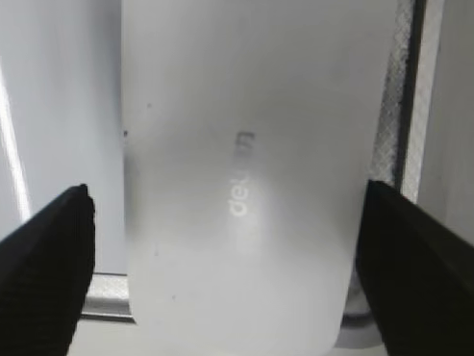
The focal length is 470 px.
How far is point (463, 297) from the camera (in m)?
0.072
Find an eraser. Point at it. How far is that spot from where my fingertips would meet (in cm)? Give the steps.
Where the fingertips would meet: at (223, 214), depth ~ 12.1 cm
Eraser: at (254, 123), depth ~ 10.7 cm
Forward = object depth - fingertip depth = 10.7 - 12.1 = -1.4 cm
Right of the fingertips ~ 0.7 cm
Down from the fingertips ~ -2.4 cm
Total distance = sqrt(forward**2 + right**2 + down**2) = sqrt((-1.4)**2 + 0.7**2 + (-2.4)**2) = 2.9 cm
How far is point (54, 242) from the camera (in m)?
0.094
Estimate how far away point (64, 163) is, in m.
0.173
